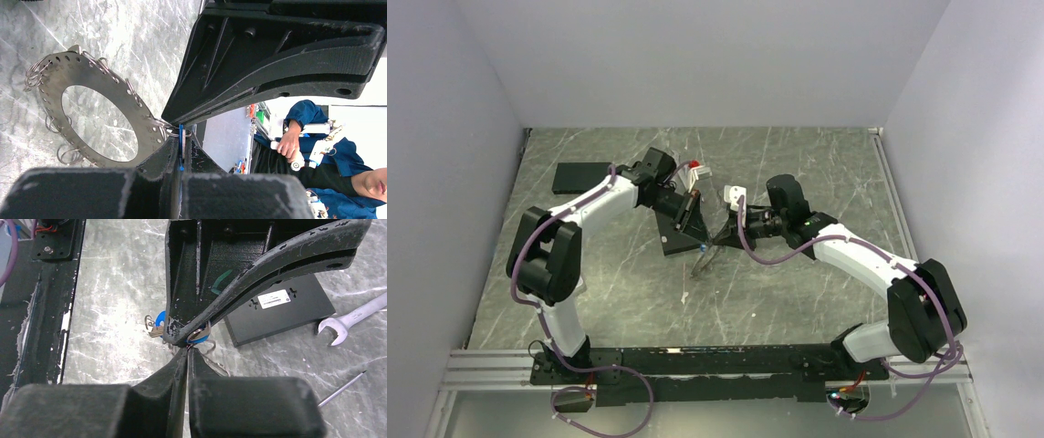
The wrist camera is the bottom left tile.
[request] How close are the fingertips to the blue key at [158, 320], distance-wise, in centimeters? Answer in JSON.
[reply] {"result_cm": 3.5}
